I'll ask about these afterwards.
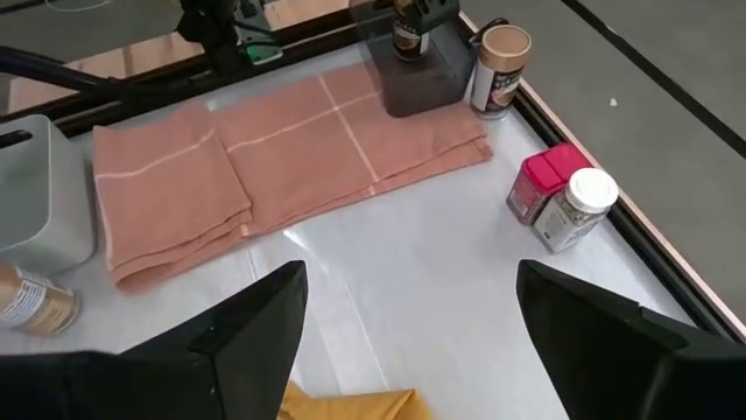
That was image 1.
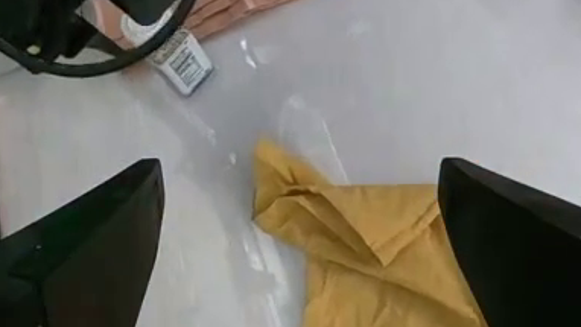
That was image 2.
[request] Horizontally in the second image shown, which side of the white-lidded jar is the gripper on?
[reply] right
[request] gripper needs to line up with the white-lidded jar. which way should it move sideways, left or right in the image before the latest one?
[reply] right
